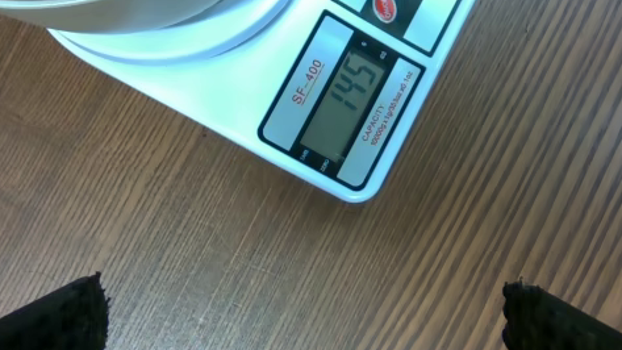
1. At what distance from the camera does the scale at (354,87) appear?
Maybe 19.8 cm.
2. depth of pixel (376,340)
The camera is 21.4 cm from pixel (376,340).
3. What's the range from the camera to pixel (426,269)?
21.5 cm from the camera.
